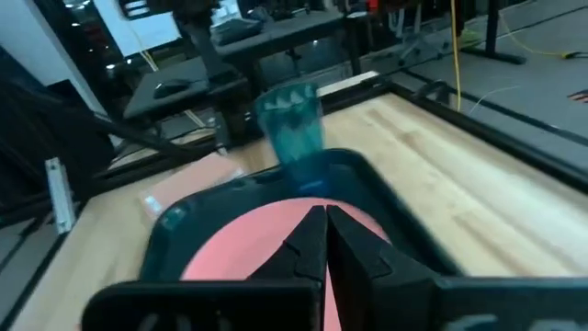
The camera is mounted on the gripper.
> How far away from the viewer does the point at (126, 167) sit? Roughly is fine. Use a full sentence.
From the viewpoint of this photo, the point at (126, 167) is 28 inches away.
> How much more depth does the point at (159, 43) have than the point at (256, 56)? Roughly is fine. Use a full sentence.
The extra depth of the point at (159, 43) over the point at (256, 56) is 62 inches.
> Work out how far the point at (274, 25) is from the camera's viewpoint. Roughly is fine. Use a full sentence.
The depth of the point at (274, 25) is 45 inches.
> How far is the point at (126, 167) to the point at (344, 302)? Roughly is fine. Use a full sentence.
The Euclidean distance from the point at (126, 167) to the point at (344, 302) measures 30 inches.
